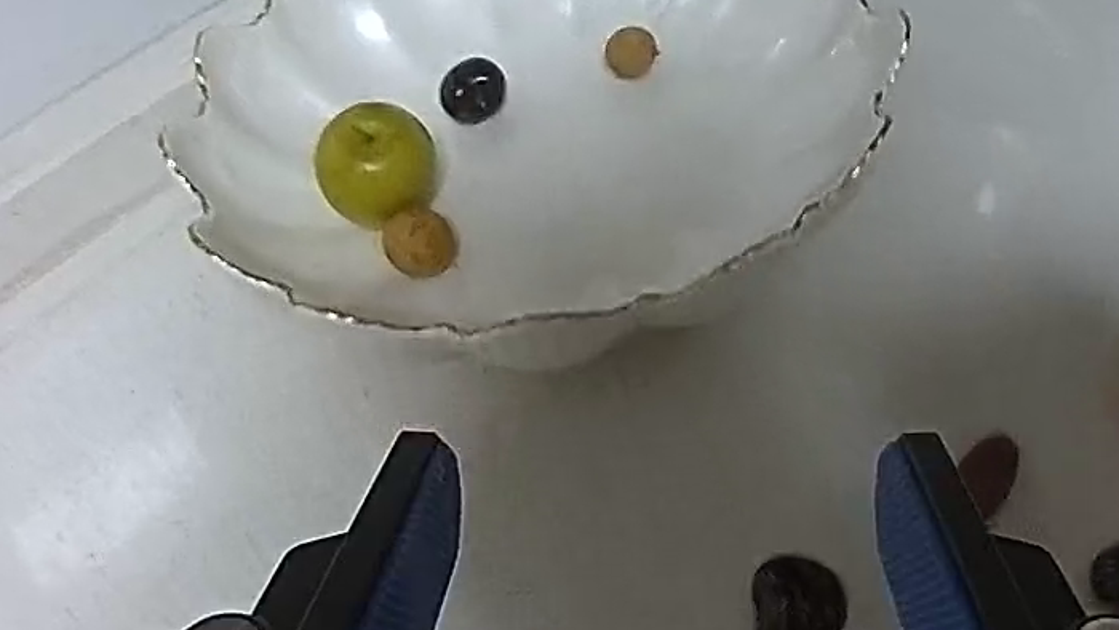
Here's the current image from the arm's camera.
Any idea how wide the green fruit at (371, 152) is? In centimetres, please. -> approx. 4.7 cm
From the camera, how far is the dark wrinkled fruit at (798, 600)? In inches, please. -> approx. 10.0 in
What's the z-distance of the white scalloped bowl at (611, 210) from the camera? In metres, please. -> approx. 0.386 m
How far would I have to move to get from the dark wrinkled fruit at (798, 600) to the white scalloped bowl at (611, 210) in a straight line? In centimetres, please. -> approx. 17.9 cm
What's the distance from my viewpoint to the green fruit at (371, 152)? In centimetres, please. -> approx. 35.7 cm
